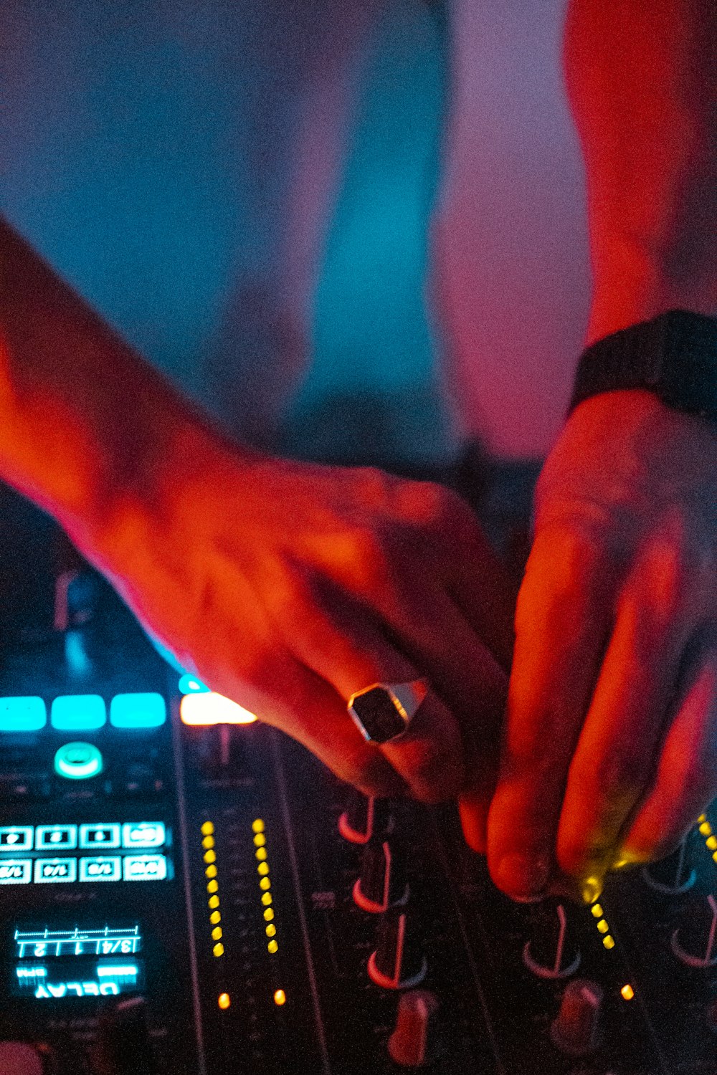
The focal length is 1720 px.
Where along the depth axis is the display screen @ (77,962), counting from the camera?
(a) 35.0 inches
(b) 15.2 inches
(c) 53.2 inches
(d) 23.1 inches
b

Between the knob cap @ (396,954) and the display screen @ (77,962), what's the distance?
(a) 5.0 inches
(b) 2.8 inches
b

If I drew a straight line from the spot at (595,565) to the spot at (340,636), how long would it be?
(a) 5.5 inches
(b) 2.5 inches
b

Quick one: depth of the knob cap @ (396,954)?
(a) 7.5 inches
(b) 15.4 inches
b

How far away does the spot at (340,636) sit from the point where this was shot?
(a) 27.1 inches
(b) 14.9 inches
b

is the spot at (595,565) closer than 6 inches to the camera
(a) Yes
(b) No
b

